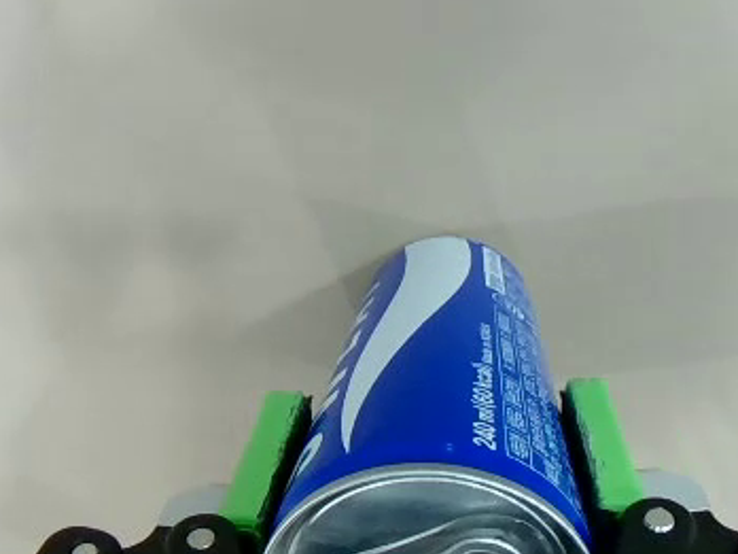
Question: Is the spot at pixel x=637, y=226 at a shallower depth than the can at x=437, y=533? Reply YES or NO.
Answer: NO.

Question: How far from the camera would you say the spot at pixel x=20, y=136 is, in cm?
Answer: 22.7 centimetres.

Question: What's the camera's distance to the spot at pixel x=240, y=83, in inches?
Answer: 8.5 inches.

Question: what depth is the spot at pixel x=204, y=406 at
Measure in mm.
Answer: 248 millimetres.

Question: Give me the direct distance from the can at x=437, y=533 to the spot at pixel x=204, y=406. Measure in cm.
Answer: 15.7 centimetres.

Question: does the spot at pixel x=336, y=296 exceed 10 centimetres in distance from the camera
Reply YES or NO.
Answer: YES.

